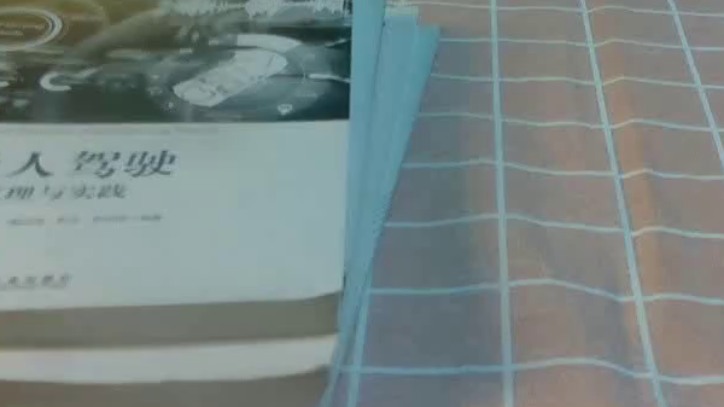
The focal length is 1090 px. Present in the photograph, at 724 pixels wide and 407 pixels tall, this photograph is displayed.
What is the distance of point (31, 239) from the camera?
326mm

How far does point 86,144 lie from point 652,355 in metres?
0.194

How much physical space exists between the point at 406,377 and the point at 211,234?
0.234 feet

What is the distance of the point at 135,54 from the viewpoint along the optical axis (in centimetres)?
42.4

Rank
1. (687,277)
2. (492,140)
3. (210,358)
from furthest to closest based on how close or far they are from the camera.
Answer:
1. (492,140)
2. (687,277)
3. (210,358)

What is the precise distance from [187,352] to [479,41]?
0.276 m

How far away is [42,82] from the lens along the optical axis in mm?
407

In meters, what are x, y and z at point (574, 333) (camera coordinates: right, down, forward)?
(0.067, 0.041, 0.340)

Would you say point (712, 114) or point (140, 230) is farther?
point (712, 114)

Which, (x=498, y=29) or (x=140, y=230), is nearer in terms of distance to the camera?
(x=140, y=230)

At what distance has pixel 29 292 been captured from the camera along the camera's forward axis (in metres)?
0.306

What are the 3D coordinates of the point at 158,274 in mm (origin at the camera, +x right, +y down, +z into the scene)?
(-55, 20, 308)

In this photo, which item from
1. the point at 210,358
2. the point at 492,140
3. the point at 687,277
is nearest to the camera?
the point at 210,358

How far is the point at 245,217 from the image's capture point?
33.0cm

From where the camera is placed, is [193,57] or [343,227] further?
[193,57]

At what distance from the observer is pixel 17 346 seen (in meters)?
0.299

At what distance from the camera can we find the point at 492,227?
39.4 centimetres

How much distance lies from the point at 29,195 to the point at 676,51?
0.304 m

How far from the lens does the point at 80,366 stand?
0.963 ft

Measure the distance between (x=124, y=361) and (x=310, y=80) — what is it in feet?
0.483

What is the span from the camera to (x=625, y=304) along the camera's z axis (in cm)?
35.1

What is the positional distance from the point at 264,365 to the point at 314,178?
0.260 ft

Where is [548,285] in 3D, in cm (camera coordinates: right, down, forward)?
(6.2, 2.8, 36.2)
